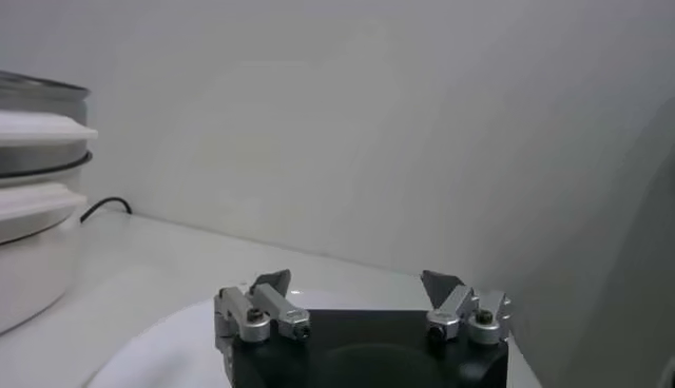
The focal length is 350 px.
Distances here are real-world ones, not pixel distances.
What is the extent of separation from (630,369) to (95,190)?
0.981 meters

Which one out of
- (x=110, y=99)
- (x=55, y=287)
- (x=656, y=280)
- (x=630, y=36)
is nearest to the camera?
(x=55, y=287)

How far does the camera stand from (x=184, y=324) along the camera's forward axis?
33.2 cm

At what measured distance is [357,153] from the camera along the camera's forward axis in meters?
0.552

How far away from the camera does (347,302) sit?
0.452 meters

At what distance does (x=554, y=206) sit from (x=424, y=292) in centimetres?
24.0

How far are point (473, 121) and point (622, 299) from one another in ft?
1.222

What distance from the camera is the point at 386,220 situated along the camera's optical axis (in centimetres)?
56.8

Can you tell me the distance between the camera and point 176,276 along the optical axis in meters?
0.459

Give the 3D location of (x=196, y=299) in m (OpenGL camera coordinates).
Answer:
(-0.176, -0.127, -0.417)

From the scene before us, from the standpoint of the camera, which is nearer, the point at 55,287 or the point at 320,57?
the point at 55,287

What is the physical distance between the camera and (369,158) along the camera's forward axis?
55.1 centimetres

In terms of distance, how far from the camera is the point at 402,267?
583 millimetres

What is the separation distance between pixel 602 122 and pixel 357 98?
0.359 m

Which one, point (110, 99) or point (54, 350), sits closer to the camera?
point (54, 350)

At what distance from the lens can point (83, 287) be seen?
0.401 meters

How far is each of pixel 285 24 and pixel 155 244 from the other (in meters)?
0.397

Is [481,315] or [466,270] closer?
[481,315]

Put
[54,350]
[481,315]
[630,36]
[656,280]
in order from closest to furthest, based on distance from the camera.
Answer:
[481,315]
[54,350]
[630,36]
[656,280]

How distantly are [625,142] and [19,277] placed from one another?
73.8cm

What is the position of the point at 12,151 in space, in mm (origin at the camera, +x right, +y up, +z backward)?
(-257, 35, -268)

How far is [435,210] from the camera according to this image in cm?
55.4

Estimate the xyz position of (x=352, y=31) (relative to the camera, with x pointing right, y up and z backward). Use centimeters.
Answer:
(1.7, 24.7, -51.6)
